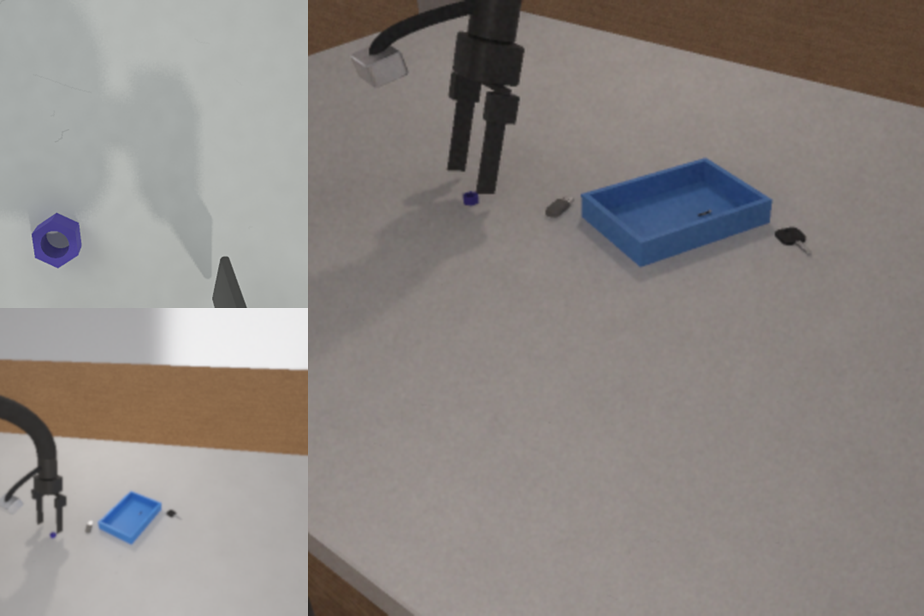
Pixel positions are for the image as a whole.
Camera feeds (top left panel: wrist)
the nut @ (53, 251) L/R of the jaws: Left
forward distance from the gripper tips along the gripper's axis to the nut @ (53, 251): 0.5 inches
